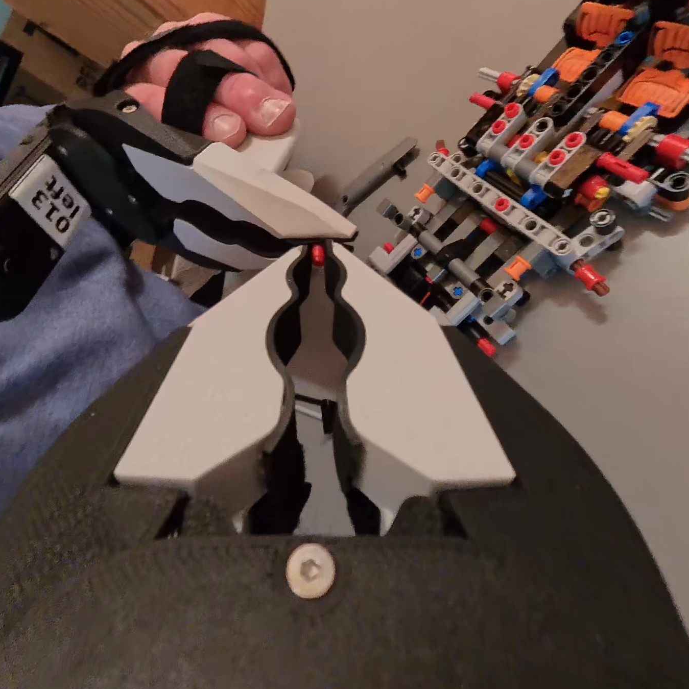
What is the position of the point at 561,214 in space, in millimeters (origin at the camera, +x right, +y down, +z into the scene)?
(91, -57, 174)

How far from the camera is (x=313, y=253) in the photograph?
138 mm

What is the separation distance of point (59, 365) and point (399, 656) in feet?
0.987

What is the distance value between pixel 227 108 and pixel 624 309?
18.1 cm

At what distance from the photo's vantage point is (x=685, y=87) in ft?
0.488

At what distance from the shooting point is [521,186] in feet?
0.585

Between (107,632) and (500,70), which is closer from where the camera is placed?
(107,632)

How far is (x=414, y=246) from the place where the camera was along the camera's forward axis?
0.213 m

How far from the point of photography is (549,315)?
7.27 inches

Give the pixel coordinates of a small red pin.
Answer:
(317,255)

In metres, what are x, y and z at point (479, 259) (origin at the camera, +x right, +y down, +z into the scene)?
(0.063, -0.042, 0.195)

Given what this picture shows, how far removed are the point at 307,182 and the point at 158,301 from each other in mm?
220

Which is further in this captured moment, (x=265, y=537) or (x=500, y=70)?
(x=500, y=70)

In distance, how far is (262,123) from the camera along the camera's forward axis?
160mm

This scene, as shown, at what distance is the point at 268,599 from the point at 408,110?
0.278 metres

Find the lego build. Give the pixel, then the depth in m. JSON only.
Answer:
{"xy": [595, 167], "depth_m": 0.157}

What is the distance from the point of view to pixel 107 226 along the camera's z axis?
1.189ft

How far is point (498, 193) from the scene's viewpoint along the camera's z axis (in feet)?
0.584

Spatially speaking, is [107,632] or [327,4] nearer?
[107,632]
